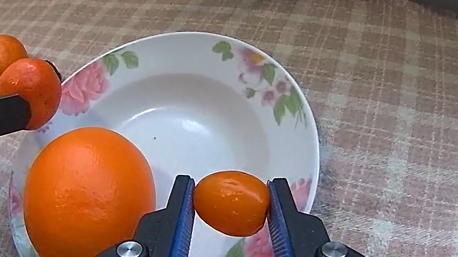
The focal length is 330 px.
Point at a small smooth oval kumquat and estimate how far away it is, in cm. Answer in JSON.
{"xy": [233, 203], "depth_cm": 10.9}
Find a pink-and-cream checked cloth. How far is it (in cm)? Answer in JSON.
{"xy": [442, 113], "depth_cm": 18.5}
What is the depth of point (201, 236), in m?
0.159
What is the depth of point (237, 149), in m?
0.186
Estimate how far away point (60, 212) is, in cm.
11.7
